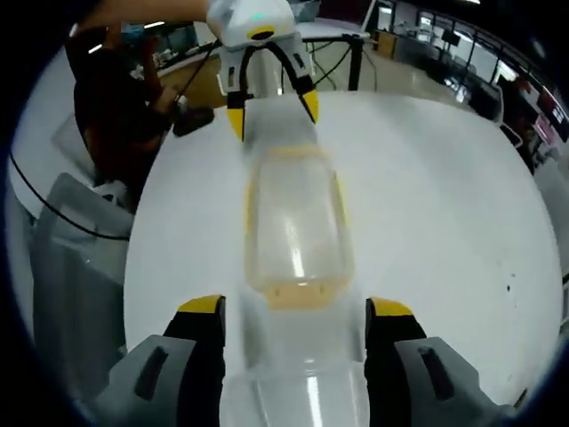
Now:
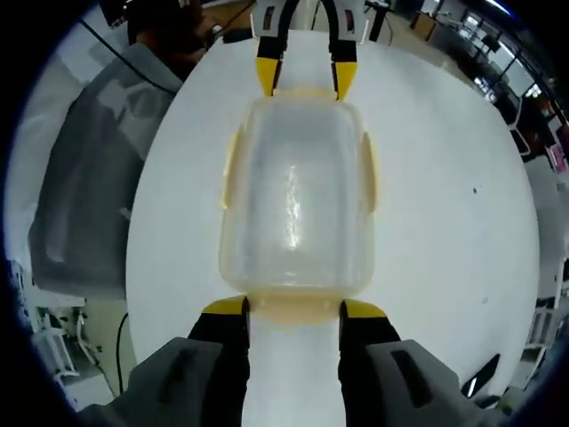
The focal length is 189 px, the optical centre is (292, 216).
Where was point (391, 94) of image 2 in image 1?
[413, 199]
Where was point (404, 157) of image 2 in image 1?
[436, 317]
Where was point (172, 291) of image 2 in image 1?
out of view
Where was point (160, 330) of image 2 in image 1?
out of view
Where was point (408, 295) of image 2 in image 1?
out of view
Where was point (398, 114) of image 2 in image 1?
[427, 239]
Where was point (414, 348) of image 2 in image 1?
on the gripper
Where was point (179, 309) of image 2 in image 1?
out of view
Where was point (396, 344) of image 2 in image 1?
on the gripper
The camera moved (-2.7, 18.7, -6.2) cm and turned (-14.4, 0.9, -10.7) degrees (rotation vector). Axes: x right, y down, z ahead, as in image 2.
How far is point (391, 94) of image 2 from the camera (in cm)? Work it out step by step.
Same point in image 1: (413, 199)
Lens distortion: too large to triangulate
Depth ≈ 26.8 cm
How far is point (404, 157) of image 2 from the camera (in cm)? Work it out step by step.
Same point in image 1: (436, 317)
Lens distortion: too large to triangulate
Depth ≈ 23.2 cm
